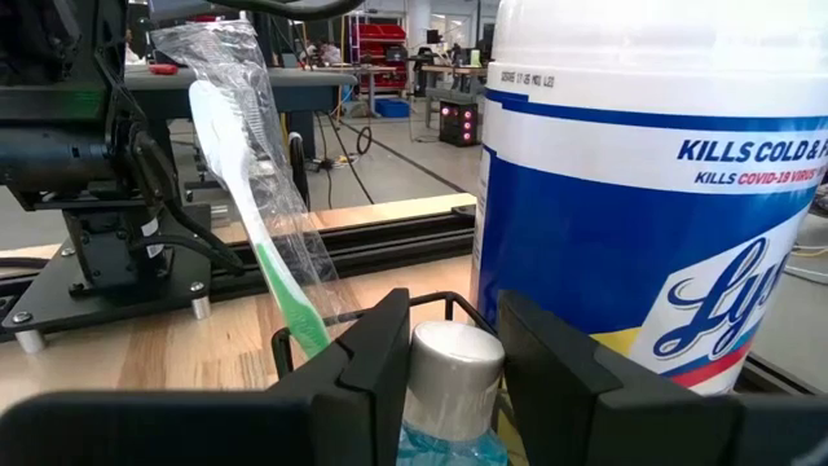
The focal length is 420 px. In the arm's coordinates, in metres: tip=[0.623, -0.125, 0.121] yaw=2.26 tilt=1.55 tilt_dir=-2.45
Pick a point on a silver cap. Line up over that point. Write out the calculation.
Silver cap: at (456, 360)
Spot straight below the gripper: below the image
Offset right in the image ~ -0.001 m
Offset up in the image ~ -0.020 m (measured in the arm's xy plane; from this camera angle, the point appears above the landing spot)
Image right, in the arm's axes = (cos(yaw), sin(yaw)) = (cos(2.26), sin(2.26)) = (-0.636, 0.772)
Image up, in the arm's axes = (-sin(yaw), cos(yaw)) = (-0.772, -0.636)
Move = offset right * image right + offset up * image up = -0.001 * (-0.636, 0.772) + (-0.020) * (-0.772, -0.636) = (0.016, 0.012) m
Goal = tip + move = (0.623, -0.125) + (0.016, 0.012) = (0.639, -0.113) m
Distance to move = sqrt(0.016**2 + 0.012**2) = 0.02000 m
Lined up already (within 0.02 m)? 0.02000 >= 0.02, so no
